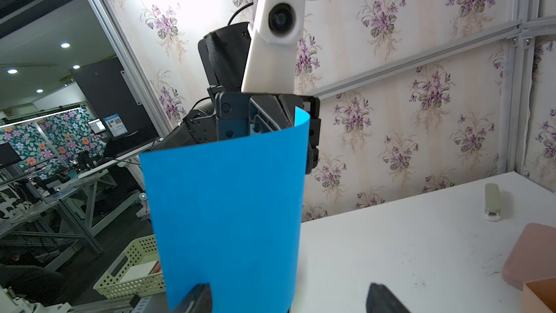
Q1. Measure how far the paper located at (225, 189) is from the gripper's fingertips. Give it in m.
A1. approximately 0.049 m

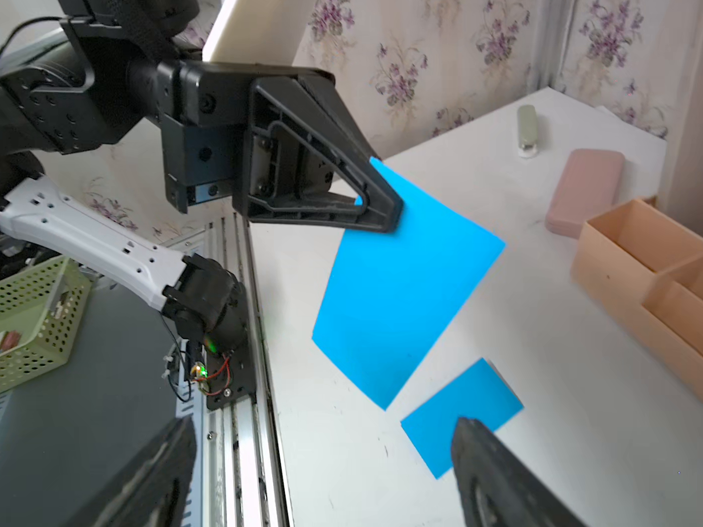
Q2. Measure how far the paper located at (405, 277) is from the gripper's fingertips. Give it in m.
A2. approximately 0.073 m

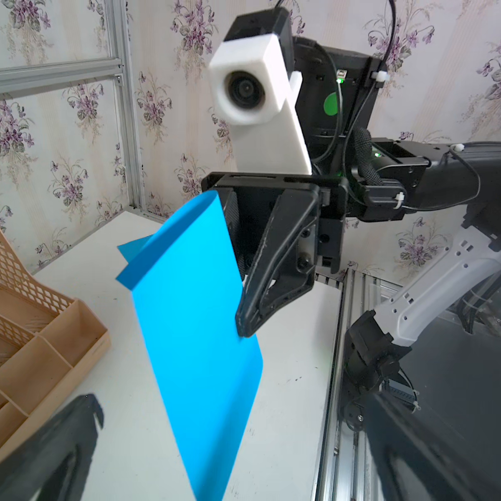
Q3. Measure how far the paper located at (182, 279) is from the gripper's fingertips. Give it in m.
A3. approximately 0.044 m

